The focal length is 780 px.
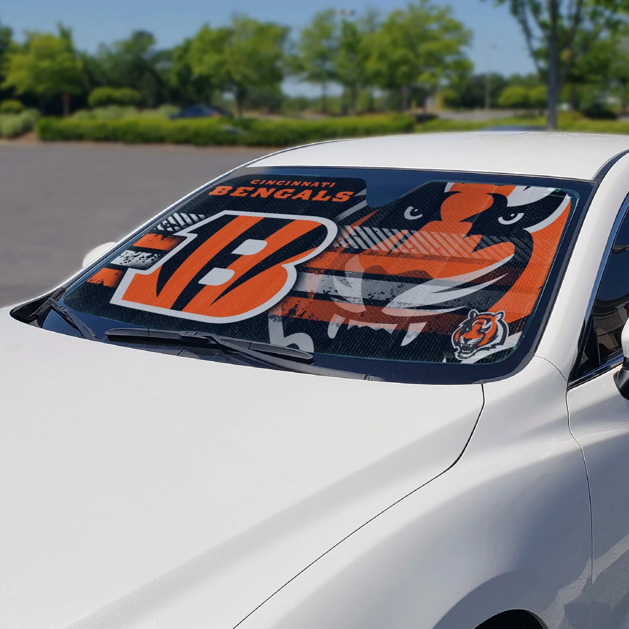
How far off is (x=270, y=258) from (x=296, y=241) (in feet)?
0.35

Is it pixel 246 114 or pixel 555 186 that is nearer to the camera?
pixel 555 186

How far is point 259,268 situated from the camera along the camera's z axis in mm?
2516

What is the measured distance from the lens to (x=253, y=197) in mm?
2887

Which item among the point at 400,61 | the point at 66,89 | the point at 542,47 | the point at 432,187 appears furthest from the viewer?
the point at 66,89

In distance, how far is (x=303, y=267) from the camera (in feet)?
8.05

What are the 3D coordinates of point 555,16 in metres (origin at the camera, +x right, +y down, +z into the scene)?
(7.33, -9.08, 23.89)

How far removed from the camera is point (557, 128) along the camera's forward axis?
100 ft

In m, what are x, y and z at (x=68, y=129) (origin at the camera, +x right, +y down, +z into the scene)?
(-11.69, -8.77, 37.25)

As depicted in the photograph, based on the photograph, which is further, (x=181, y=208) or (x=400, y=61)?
(x=400, y=61)

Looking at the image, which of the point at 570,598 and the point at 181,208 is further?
the point at 181,208

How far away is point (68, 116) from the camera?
58719 millimetres

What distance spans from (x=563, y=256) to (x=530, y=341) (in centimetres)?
32

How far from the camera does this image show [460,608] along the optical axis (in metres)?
1.48

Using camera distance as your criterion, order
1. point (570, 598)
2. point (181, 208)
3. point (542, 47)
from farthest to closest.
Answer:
point (542, 47), point (181, 208), point (570, 598)

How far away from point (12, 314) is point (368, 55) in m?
56.0

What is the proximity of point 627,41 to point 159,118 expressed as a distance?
32837 millimetres

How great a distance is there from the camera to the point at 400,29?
163 feet

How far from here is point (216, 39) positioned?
2127 inches

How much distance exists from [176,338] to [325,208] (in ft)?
2.35

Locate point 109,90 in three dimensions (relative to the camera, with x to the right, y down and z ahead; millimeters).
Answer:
(-16725, -18294, 64125)

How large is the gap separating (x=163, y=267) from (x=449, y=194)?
3.28 feet

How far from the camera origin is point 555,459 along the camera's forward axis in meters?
1.80
